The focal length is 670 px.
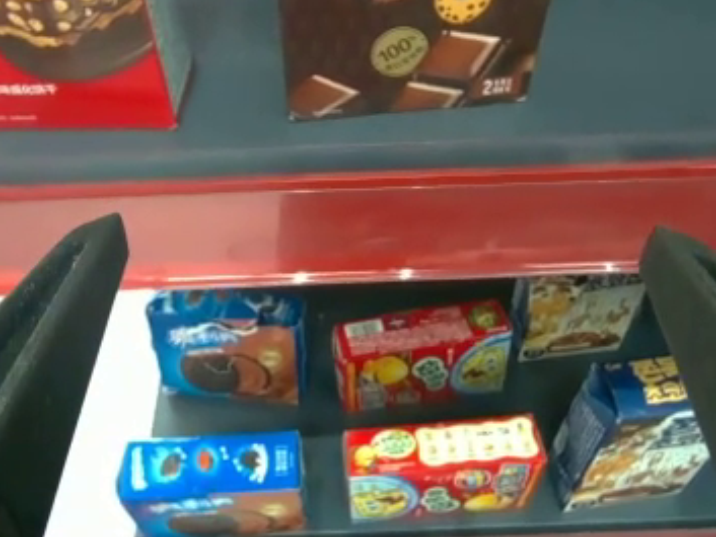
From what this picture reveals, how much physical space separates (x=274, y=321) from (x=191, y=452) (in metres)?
0.12

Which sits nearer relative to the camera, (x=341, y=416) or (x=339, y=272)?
(x=339, y=272)

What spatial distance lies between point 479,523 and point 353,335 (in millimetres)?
169

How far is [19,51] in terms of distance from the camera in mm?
204

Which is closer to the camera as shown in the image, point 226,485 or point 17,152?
point 17,152

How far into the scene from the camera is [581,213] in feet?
0.75

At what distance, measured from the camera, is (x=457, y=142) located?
0.738ft

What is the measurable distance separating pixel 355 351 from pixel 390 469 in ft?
0.34

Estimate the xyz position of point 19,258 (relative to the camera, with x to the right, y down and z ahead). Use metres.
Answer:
(-0.115, -0.003, 0.219)

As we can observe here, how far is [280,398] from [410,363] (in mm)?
119

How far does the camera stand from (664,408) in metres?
0.41

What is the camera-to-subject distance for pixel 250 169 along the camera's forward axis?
22.2 centimetres

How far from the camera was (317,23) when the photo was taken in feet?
0.69

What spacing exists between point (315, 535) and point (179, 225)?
0.34m

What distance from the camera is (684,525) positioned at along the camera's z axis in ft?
1.61

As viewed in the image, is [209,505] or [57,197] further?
[209,505]

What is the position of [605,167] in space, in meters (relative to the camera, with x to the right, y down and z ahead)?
(0.082, -0.034, 0.226)

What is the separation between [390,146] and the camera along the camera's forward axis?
0.732 feet

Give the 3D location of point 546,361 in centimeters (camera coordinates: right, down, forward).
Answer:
(16.8, 8.4, 60.0)

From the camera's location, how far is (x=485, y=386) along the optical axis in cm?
56.5
